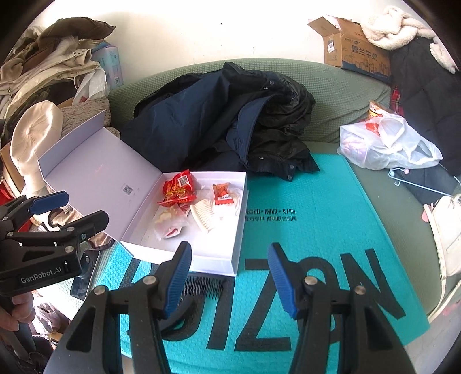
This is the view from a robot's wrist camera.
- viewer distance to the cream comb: 39.2 cm
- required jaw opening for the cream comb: 4.3 cm
